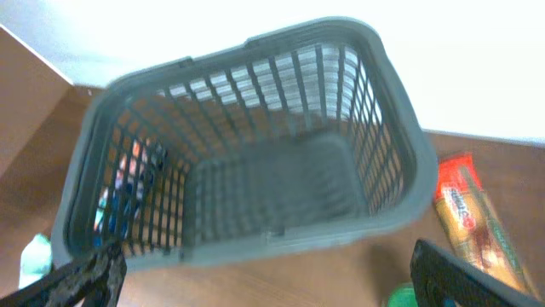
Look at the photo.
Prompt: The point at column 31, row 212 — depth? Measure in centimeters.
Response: Maybe 72.7 centimeters.

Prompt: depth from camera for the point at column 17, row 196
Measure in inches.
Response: Maybe 30.2 inches.

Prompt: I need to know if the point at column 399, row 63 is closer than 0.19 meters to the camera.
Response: Nope

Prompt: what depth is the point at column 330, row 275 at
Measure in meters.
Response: Looks like 0.488 meters.

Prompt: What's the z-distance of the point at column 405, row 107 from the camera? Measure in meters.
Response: Roughly 0.297 meters from the viewpoint.

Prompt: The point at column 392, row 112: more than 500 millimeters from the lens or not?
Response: Nope

